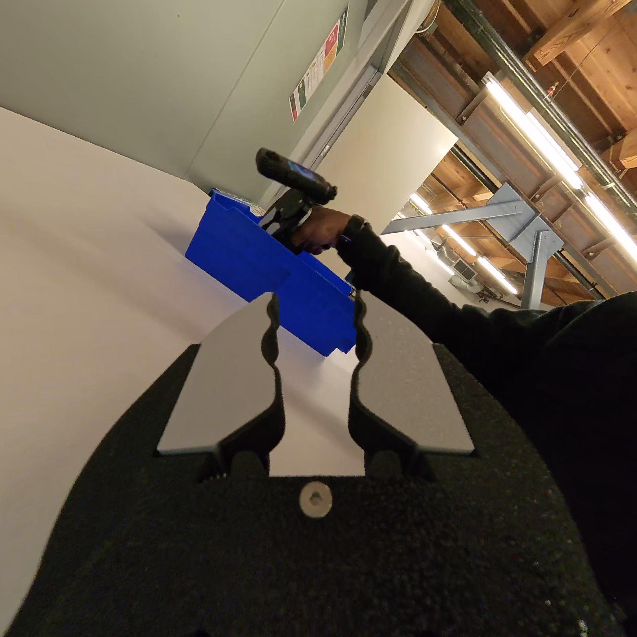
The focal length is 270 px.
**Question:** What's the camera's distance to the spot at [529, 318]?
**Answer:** About 45.1 centimetres.

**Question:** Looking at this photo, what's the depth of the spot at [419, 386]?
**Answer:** I'd estimate 7.9 centimetres.

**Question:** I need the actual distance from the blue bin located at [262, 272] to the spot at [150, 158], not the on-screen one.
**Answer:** 59.7 centimetres

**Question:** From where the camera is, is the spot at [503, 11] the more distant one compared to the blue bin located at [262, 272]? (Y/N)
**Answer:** Y

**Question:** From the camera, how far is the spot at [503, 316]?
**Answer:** About 46.6 centimetres from the camera.

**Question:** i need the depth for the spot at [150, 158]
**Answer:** 69.9 centimetres.

